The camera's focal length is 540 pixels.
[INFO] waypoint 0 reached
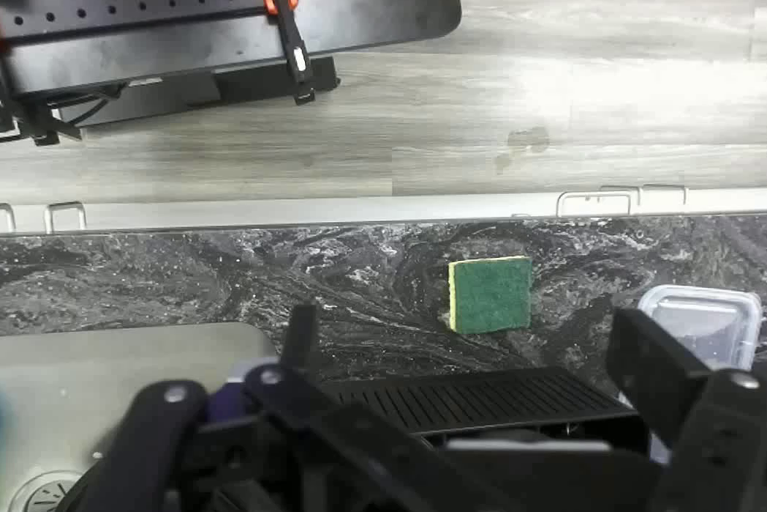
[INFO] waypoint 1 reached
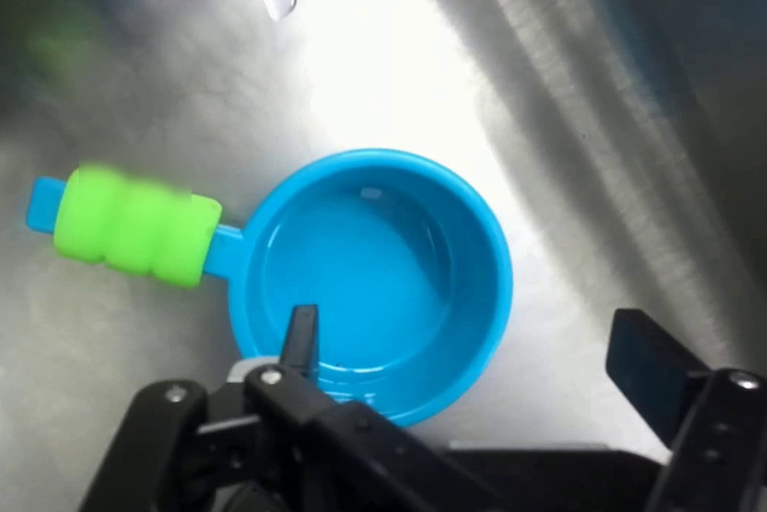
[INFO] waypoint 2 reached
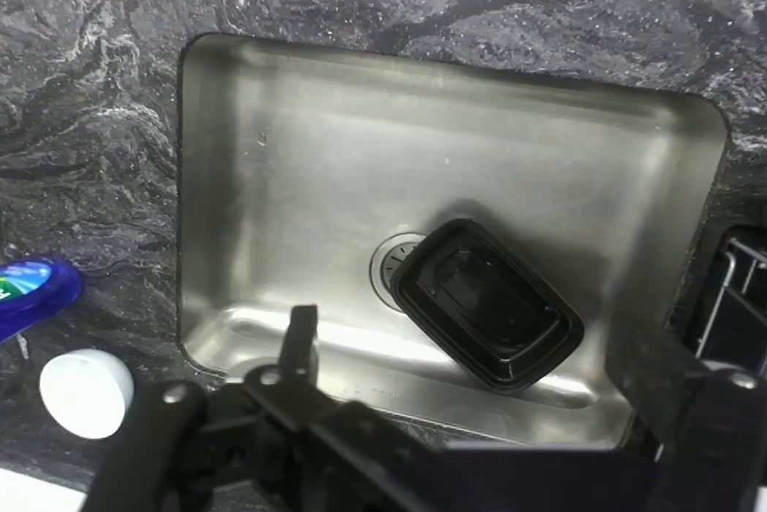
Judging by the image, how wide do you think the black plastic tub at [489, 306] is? 14.5 centimeters.
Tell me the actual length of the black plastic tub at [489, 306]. 22.5 centimeters.
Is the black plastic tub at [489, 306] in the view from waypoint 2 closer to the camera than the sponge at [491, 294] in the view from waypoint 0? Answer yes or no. No.
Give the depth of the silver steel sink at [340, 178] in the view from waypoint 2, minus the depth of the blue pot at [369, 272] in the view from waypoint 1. 45.0 centimeters.
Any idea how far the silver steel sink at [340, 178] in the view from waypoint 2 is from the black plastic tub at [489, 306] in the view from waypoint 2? 25.6 centimeters.
